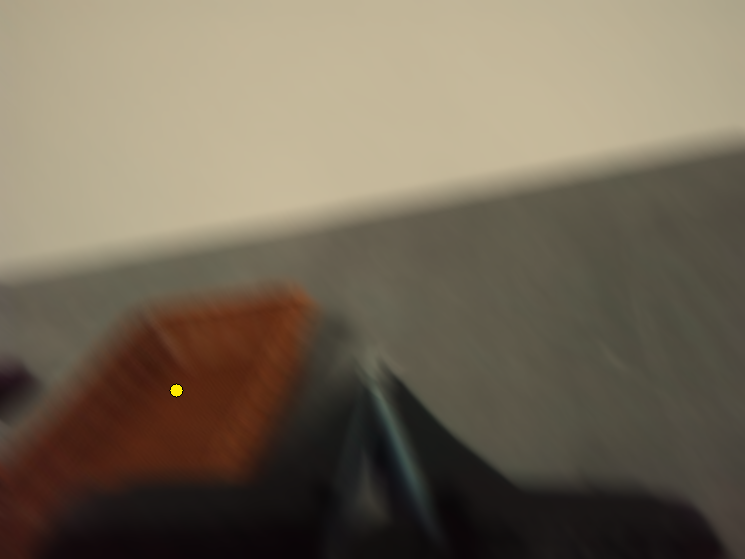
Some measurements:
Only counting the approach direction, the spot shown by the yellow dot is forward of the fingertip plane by 0.313 m.
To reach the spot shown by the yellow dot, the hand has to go left.
